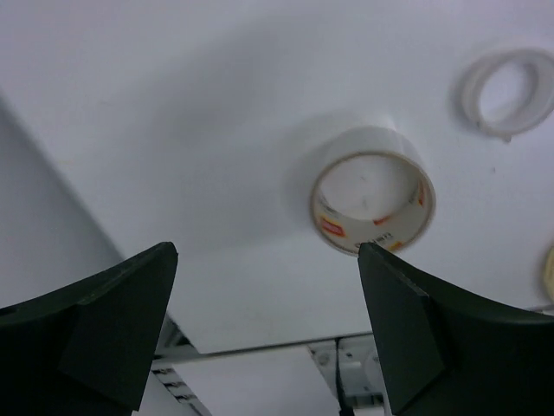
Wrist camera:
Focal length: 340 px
Question: Do you have the tape roll in sight?
Answer: yes

Question: camera to point (256, 147) distance pls
Tell me briefly.
Answer: Somewhere near 27.2 cm.

